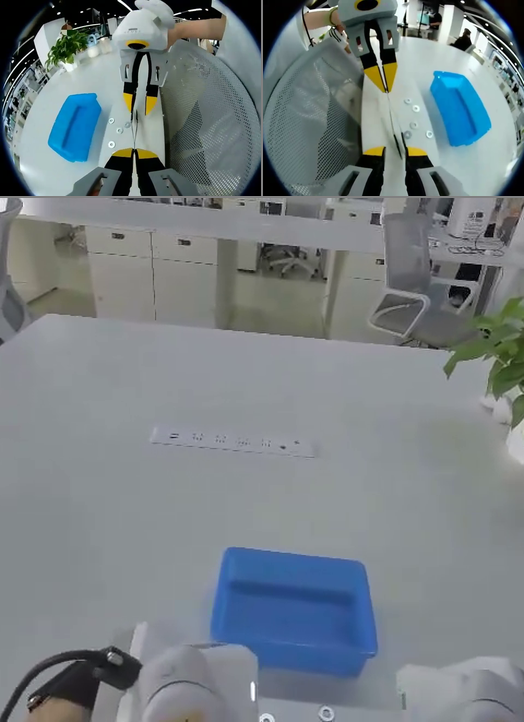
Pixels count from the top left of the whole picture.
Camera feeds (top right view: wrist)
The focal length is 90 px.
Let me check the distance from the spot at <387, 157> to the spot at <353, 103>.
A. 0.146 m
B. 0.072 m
A
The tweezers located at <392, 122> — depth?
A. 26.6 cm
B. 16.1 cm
B
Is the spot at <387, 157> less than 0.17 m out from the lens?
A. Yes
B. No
A
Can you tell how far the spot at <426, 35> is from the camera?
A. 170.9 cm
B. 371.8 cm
A
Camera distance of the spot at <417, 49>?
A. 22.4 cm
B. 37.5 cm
B
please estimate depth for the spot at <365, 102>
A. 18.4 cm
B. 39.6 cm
A
